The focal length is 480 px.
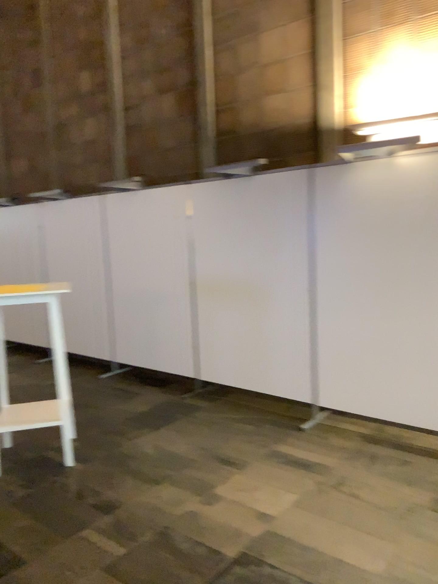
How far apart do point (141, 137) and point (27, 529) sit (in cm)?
373

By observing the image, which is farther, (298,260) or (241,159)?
(241,159)

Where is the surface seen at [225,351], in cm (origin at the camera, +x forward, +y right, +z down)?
(429, 5, 54)

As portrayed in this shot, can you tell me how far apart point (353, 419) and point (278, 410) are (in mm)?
603

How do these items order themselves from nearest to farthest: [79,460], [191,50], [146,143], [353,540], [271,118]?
[353,540] → [79,460] → [271,118] → [191,50] → [146,143]

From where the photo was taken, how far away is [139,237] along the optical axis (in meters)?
4.78

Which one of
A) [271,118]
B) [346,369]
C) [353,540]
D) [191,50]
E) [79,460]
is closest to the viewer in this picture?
[353,540]

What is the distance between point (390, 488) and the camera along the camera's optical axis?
2.76 m

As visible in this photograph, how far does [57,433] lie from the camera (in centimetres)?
372

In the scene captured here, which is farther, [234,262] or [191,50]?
[191,50]

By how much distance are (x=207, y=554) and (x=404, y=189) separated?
95.9 inches

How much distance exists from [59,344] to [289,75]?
2688 millimetres

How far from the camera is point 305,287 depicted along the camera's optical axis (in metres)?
3.69

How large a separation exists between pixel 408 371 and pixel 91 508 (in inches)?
85.6

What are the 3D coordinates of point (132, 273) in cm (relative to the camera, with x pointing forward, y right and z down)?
(491, -89, -17)

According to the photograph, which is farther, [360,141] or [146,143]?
[146,143]

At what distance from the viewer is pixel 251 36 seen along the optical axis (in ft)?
13.1

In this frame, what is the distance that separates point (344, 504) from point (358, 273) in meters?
1.53

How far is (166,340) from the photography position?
15.6 feet

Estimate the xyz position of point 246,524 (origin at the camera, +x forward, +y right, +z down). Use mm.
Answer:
(2471, 135, 1198)

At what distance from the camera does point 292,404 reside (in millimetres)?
4074

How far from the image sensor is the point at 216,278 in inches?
167

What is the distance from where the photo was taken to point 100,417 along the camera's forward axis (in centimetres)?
397
